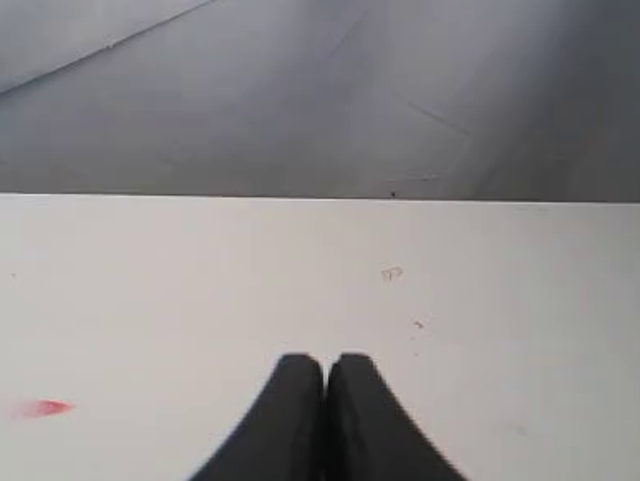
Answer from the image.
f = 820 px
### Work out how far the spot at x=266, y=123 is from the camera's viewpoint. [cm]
About 95.9 centimeters

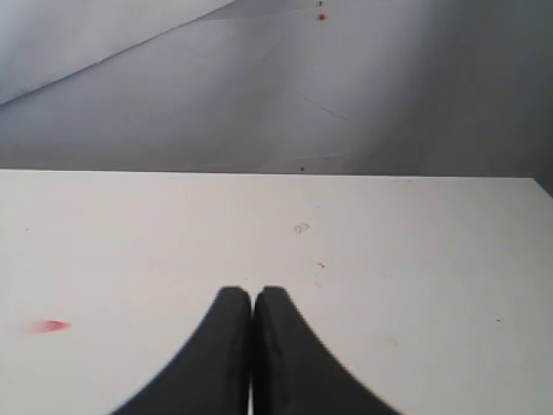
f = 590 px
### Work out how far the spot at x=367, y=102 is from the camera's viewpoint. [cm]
About 95.5 centimeters

